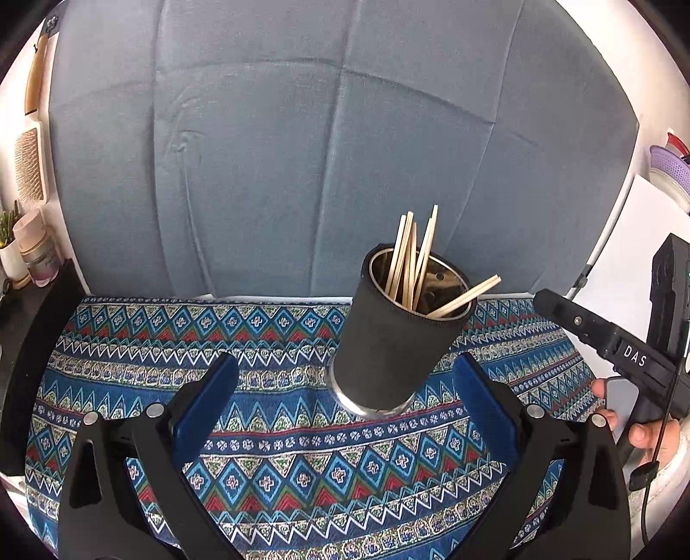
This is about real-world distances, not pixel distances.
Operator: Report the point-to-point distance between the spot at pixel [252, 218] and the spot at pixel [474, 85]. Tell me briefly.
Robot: About 32.0 centimetres apart.
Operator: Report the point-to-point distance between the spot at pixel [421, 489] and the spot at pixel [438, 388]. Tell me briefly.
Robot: About 14.5 centimetres apart.
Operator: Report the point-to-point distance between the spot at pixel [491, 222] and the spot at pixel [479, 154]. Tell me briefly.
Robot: About 12.5 centimetres apart.
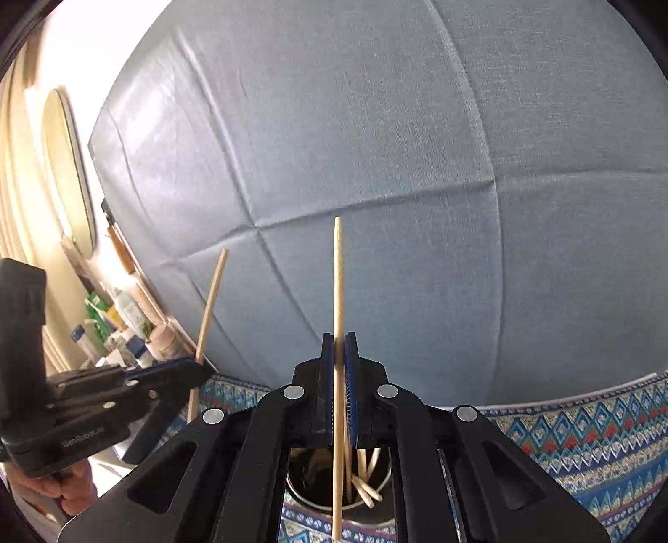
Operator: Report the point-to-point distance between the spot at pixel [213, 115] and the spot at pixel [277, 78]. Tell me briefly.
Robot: About 7.9 centimetres apart.
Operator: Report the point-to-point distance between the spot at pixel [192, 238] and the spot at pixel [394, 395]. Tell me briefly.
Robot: About 31.6 centimetres apart.
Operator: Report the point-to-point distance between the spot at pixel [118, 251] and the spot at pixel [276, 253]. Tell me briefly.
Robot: About 43.4 centimetres apart.
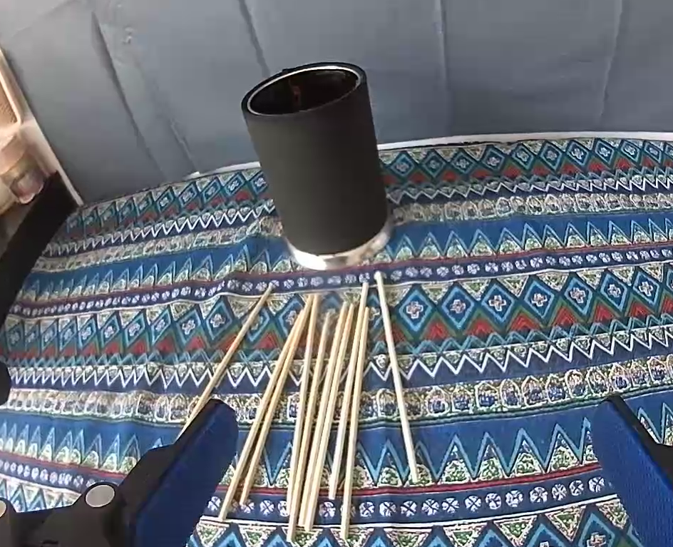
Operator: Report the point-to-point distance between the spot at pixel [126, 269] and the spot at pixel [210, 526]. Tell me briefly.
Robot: About 33.3 centimetres apart.
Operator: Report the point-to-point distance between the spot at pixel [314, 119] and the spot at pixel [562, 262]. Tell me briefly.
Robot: About 25.9 centimetres apart.
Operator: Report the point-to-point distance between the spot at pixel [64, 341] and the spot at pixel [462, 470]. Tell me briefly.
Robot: About 44.8 centimetres apart.
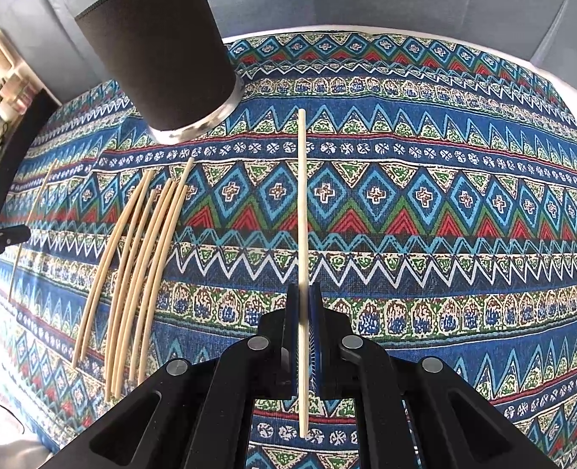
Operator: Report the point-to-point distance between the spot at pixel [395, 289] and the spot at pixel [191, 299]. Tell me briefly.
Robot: About 14.0 centimetres apart.
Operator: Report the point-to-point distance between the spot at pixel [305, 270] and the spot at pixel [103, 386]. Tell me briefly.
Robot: About 21.2 centimetres apart.
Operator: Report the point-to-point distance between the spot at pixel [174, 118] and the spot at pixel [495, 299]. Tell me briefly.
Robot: About 30.6 centimetres apart.
